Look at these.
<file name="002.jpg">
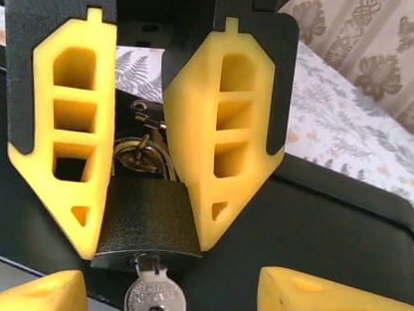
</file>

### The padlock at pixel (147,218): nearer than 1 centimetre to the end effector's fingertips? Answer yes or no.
no

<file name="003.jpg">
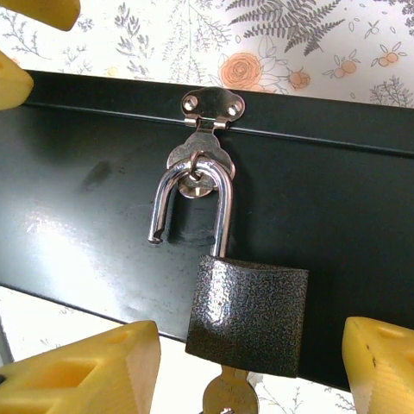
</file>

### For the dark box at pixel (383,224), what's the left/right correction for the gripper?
4 centimetres to the right

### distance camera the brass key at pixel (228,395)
approximately 9 centimetres

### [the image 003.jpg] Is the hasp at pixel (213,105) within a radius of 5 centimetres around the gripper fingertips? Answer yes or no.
no

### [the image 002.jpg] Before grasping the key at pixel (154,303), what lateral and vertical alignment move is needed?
0 centimetres to the left / 1 centimetre down

